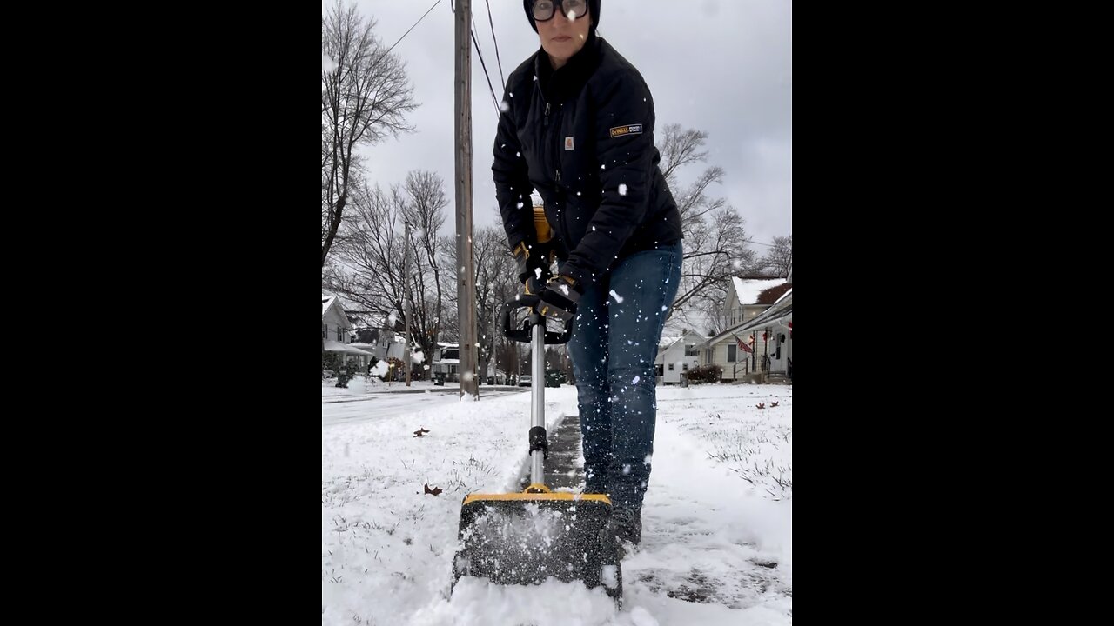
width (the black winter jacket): 0.46 metres
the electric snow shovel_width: 0.32 metres
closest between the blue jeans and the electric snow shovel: The electric snow shovel
